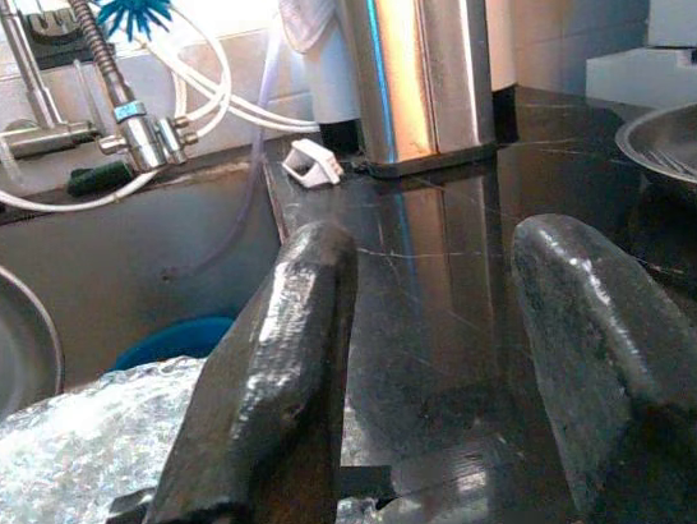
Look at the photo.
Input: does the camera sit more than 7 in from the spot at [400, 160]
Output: yes
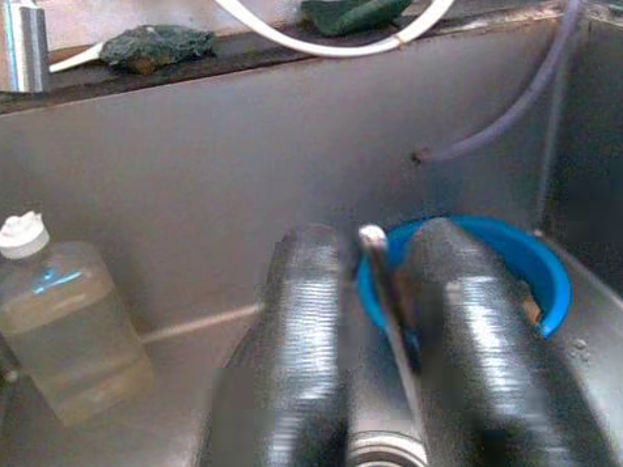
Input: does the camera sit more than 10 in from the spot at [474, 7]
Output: yes
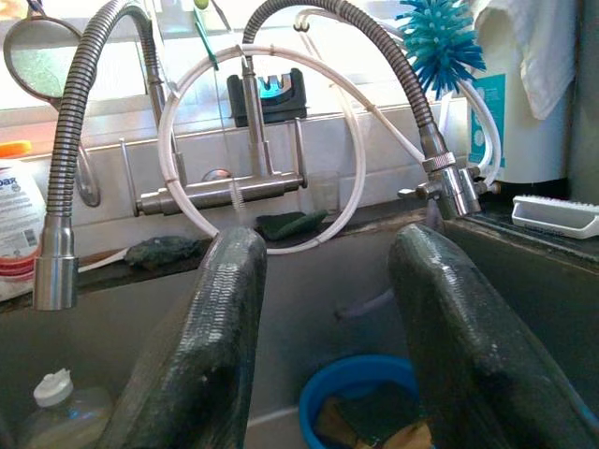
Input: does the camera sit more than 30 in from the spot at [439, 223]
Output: no
